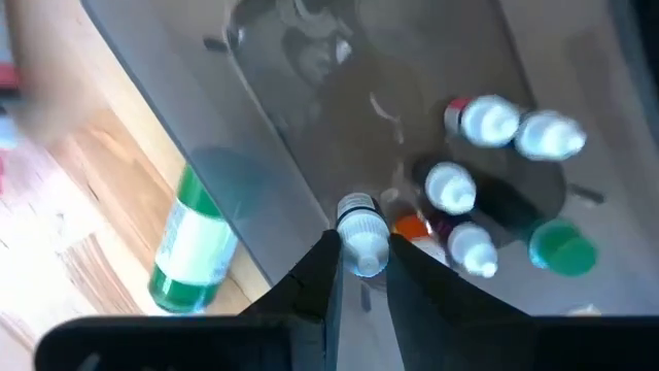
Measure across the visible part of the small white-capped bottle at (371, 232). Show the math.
Real size ≈ 1.5 cm
Edges: (342, 240), (388, 229)
Apparent size = √((388 − 342)² + (240 − 229)²) = 47 px
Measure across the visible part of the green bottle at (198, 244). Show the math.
Real size ≈ 3.3 cm
Edges: (165, 233), (232, 255)
Apparent size = √((232 − 165)² + (255 − 233)²) = 71 px
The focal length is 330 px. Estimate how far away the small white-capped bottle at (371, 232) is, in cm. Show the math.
Distance from the camera = focal length × real size / apparent size = 330 × 1.5 / 47 = 10.5 cm
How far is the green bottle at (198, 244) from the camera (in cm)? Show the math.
Distance from the camera = focal length × real size / apparent size = 330 × 3.3 / 71 = 15.3 cm
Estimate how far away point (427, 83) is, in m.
0.16
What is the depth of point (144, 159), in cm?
17.5
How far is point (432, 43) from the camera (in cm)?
15.9
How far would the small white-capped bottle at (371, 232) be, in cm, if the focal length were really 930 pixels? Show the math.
Distance from the camera = focal length × real size / apparent size = 930 × 1.5 / 47 = 29.7 cm
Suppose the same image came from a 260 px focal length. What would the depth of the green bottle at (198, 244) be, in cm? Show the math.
Distance from the camera = focal length × real size / apparent size = 260 × 3.3 / 71 = 12.1 cm
